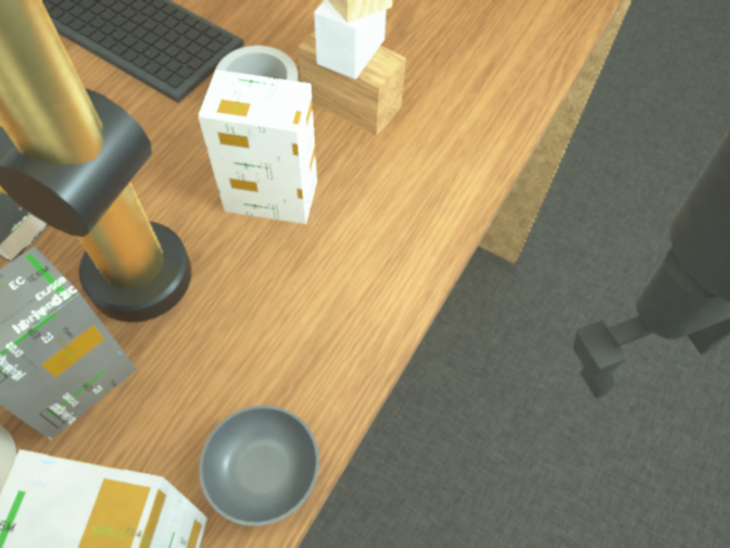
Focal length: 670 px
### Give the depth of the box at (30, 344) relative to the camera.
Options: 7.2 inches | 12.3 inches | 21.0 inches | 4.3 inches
21.0 inches

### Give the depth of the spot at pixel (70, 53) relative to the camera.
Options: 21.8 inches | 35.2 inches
35.2 inches

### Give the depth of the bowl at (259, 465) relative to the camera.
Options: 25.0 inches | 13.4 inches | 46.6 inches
25.0 inches

